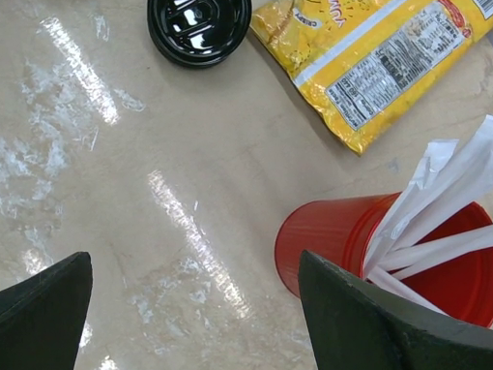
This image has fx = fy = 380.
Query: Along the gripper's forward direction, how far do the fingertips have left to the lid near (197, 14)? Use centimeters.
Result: 27.3 centimeters
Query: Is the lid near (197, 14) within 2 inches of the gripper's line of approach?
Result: yes
